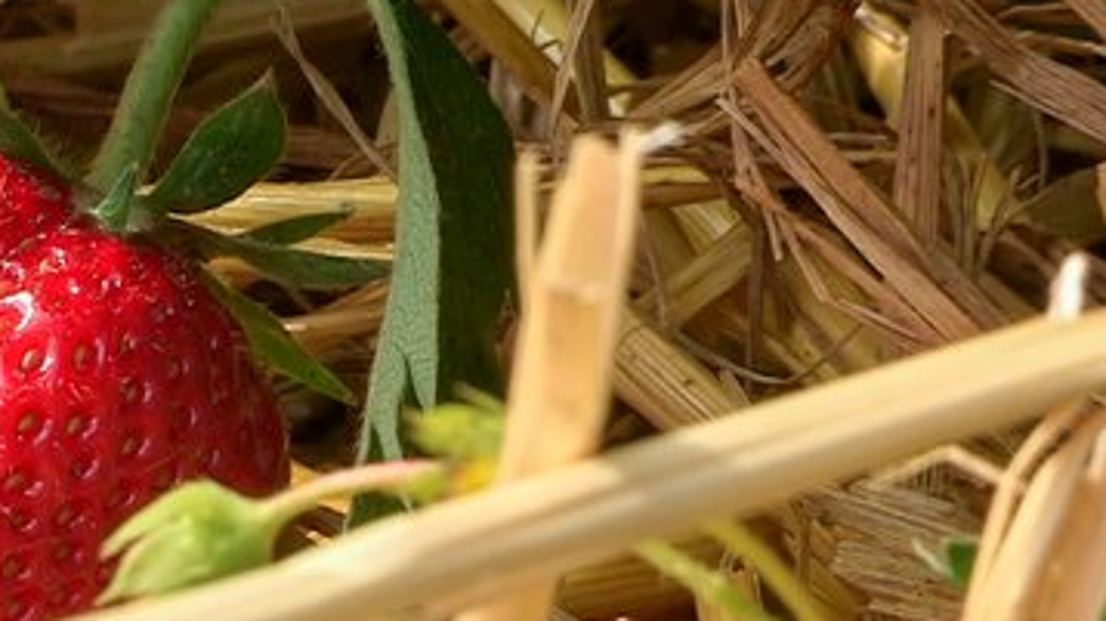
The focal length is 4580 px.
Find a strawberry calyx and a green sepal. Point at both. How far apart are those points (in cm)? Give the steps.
Strawberry calyx: at (131, 134), depth: about 29.8 cm
Green sepal: at (276, 257), depth: about 29.5 cm
Difference across the image: about 1.2 cm
Depth difference = 29.8 - 29.5 = 0.3 cm
Straight-line distance = sqrt(difference across the image^2 + depth difference^2) = sqrt(1.2^2 + 0.3^2) = 1.2 cm
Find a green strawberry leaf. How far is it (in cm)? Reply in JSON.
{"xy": [427, 273], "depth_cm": 27.9}
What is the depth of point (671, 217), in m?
0.34
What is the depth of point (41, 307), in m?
0.28
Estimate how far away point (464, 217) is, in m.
0.29
